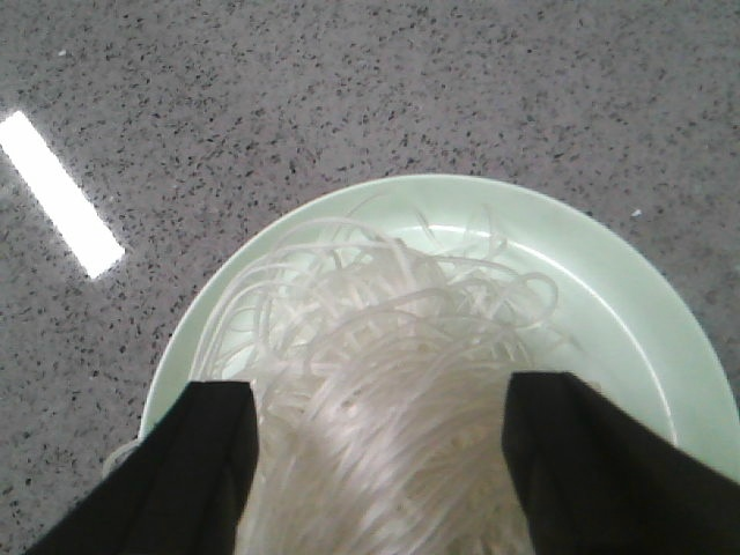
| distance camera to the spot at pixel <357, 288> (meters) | 0.21 |
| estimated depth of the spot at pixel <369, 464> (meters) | 0.17 |
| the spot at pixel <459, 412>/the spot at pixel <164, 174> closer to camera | spot at pixel <459, 412> |
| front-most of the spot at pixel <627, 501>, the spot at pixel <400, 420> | spot at pixel <627, 501> |
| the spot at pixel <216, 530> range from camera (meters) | 0.08 |
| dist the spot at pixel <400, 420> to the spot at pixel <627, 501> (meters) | 0.10 |
